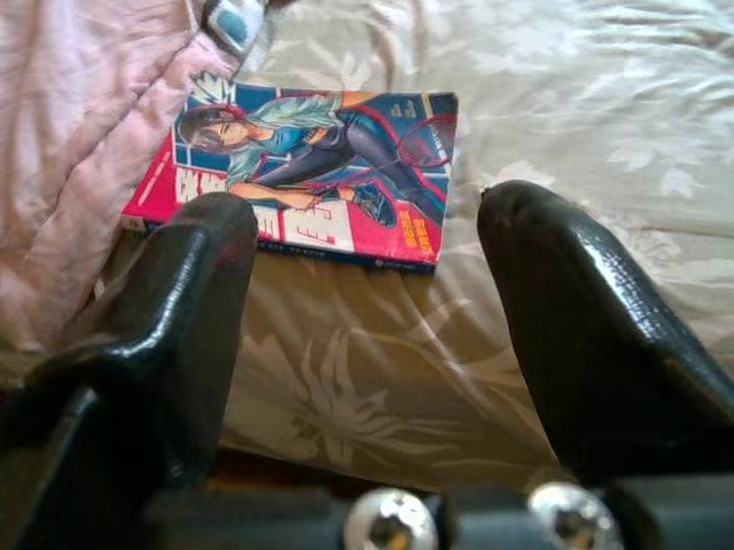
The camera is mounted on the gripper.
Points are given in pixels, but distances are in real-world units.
The straight-line distance between point (356, 363) and point (294, 371) is 0.043 meters.
The estimated depth of point (267, 447) from the camera is 0.401 meters.
Going straight from point (536, 33) to point (342, 316) covers 0.352 meters.
As the crow flies, point (267, 447) to point (294, 275) is 0.187 meters.
As far as I can tell, point (294, 371) is 0.304 meters from the camera.
From where the picture was taken, point (356, 363) is about 0.293 meters away.
As far as I can tell, point (536, 33) is 0.442 meters from the camera.
